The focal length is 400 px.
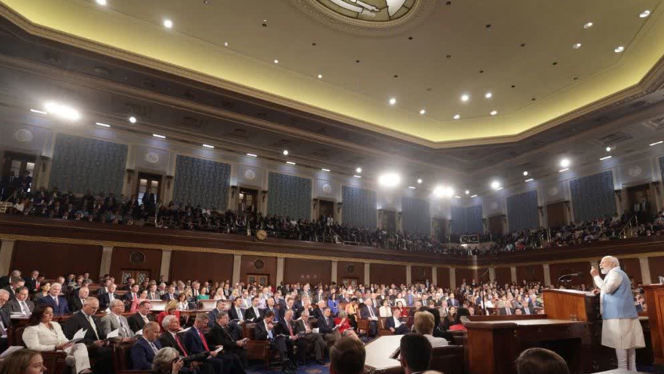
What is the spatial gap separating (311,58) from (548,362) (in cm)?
1169

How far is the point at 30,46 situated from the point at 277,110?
6.51 m

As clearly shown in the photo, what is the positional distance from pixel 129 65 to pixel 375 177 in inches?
474

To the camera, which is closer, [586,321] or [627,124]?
[586,321]

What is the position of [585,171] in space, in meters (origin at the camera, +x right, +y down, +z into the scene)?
(11.15, -0.69, 17.30)

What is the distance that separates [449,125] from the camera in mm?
16341

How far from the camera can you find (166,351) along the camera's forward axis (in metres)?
3.47

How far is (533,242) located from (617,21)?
10.0m

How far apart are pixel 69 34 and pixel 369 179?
13.2m

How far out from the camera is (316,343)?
6.85 metres

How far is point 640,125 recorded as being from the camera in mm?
13264

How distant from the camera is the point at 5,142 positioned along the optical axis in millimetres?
12478

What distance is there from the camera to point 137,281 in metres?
12.2

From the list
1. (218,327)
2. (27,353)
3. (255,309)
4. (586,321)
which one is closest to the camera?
(27,353)

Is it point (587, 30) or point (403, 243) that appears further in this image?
point (403, 243)

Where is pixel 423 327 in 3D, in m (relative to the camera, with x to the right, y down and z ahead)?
(0.77, 1.17, 3.31)

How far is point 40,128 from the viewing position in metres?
13.0

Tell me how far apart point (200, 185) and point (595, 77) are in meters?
14.1

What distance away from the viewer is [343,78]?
1324 centimetres

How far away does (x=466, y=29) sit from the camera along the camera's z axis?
35.2 ft

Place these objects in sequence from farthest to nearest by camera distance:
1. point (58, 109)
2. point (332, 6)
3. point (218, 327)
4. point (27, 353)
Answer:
1. point (58, 109)
2. point (332, 6)
3. point (218, 327)
4. point (27, 353)

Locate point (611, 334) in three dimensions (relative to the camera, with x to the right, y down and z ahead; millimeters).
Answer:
(2845, 1497, 3993)
